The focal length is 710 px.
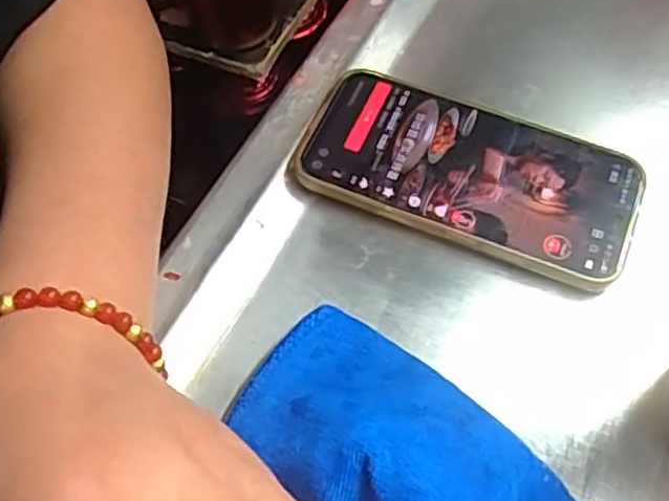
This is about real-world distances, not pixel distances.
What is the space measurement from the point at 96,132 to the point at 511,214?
0.182 meters

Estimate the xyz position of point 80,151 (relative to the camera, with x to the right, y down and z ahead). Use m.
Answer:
(-0.091, -0.036, 0.258)

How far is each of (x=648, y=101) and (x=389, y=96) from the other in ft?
0.464

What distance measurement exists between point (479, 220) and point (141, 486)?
0.716ft

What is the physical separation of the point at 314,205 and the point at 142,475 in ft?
0.701

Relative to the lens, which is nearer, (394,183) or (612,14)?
(394,183)

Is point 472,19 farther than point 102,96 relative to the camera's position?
Yes

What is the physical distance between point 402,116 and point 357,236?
0.067 meters

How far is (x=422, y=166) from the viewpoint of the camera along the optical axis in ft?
1.111

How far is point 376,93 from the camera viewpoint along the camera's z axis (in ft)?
1.172

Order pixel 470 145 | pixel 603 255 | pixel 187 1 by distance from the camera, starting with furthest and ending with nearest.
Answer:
pixel 187 1 > pixel 470 145 > pixel 603 255

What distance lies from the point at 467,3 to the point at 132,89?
204 mm

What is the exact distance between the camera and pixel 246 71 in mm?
597

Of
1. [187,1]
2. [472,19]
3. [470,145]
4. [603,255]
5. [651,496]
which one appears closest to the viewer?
[651,496]

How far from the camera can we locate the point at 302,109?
36.1 centimetres

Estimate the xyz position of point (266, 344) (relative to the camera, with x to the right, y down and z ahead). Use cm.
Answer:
(-2.9, 4.0, 30.8)

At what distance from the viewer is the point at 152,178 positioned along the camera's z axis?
10.69 inches

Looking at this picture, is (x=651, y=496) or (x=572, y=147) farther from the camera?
(x=572, y=147)

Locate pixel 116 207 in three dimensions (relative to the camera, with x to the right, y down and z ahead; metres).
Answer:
(-0.076, -0.015, 0.249)

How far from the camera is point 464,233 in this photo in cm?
32.1

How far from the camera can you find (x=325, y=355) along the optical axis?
28.7 cm

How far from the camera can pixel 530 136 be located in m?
0.349

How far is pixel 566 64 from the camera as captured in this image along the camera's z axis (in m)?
0.380
